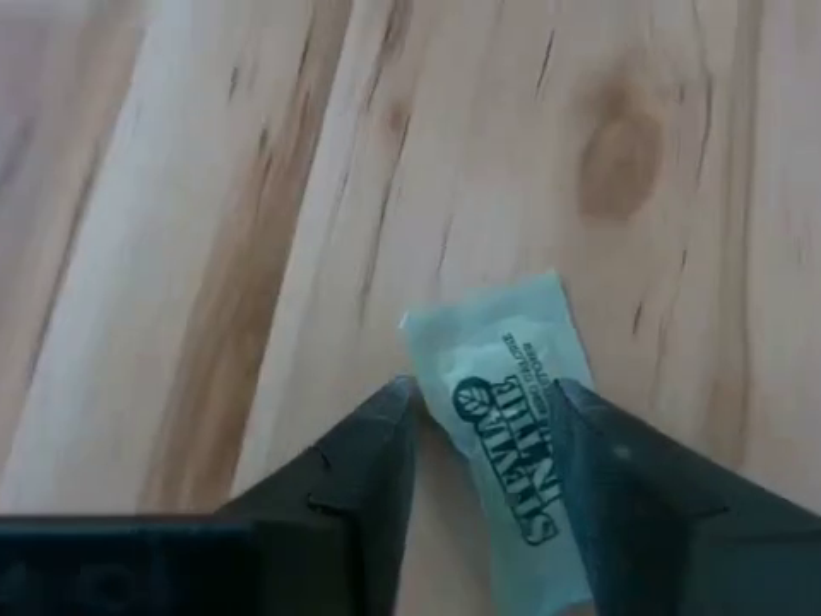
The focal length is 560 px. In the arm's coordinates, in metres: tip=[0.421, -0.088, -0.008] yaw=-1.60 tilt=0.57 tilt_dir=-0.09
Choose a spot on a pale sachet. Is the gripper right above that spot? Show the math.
Pale sachet: pixel (495, 344)
Where the gripper would land: (491, 409)
Offset right in the picture ~ 0.000 m
Offset up in the picture ~ 0.011 m
Picture right, in the arm's axes = (cos(yaw), sin(yaw)) = (cos(-1.60), sin(-1.60)) = (-0.029, -1.000)
Picture up, in the arm's axes = (-sin(yaw), cos(yaw)) = (1.000, -0.029)
Move = offset right * picture right + offset up * picture up = 0.000 * (-0.029, -1.000) + 0.011 * (1.000, -0.029) = (0.011, 0.000) m
Target = tip + move = (0.421, -0.088) + (0.011, 0.000) = (0.432, -0.088) m
Length of the move = sqrt(0.011**2 + 0.000**2) = 0.011 m
Lined up (within 0.02 m)? 0.011 < 0.02, so yes
